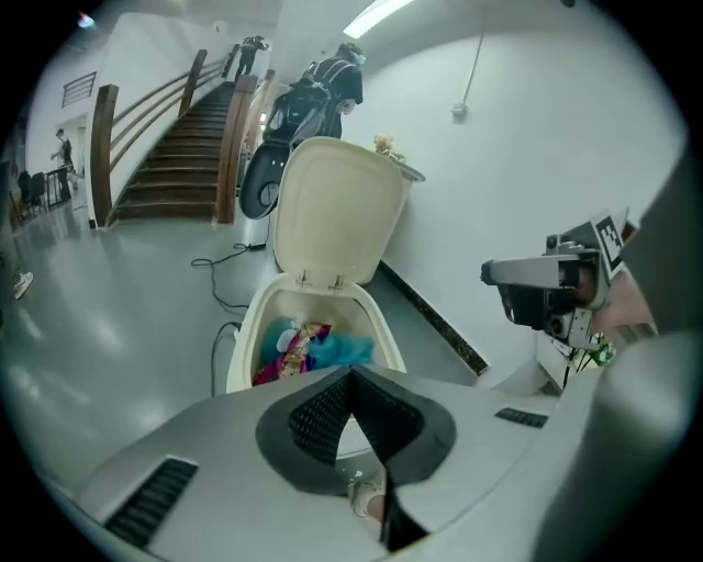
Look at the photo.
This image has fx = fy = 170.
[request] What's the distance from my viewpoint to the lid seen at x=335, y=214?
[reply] Roughly 10.4 inches.
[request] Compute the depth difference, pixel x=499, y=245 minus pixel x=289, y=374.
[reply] Just about 17.1 inches.
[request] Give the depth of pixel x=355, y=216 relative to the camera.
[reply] Pixel x=355, y=216 sits about 10.8 inches away.
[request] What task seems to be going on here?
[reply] Putting items into or taking them out of a bin
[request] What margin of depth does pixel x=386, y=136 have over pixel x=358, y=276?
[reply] Roughly 30.9 inches farther from the camera.
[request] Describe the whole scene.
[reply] A gripper is held in front of an open cream-coloured bin with colourful items inside, next to a white wall in a large indoor space. Behind it, a wooden staircase with railings goes up, and a few people are standing around. A dark cable lies on the shiny grey floor, and another device is visible on the right.
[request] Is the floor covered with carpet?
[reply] No, the floor is smooth, shiny and grey.
